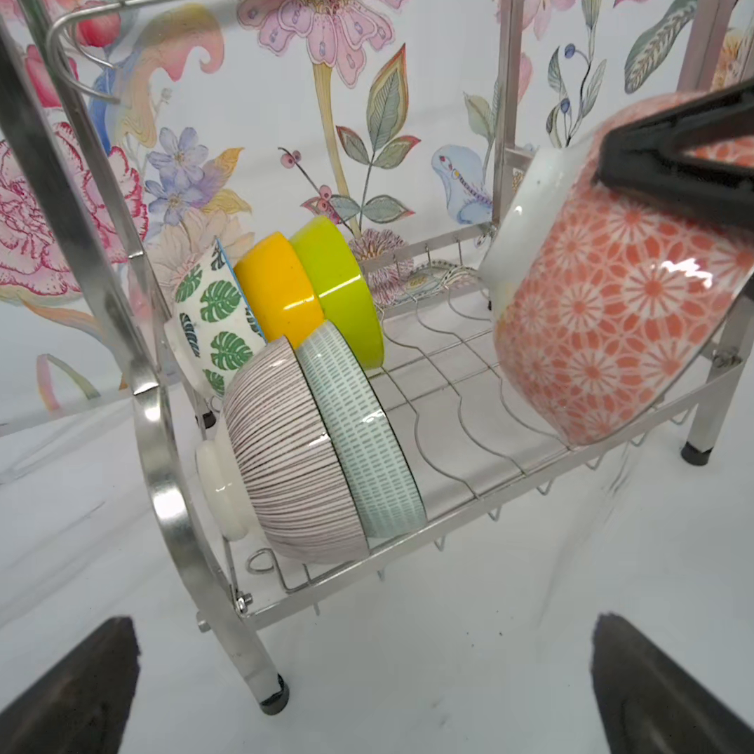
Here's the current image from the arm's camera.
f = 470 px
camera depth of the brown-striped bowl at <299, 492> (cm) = 19.4
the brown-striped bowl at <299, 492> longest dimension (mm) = 91
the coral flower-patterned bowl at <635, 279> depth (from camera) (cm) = 12.2
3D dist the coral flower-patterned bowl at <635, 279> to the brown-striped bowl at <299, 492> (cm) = 13.8
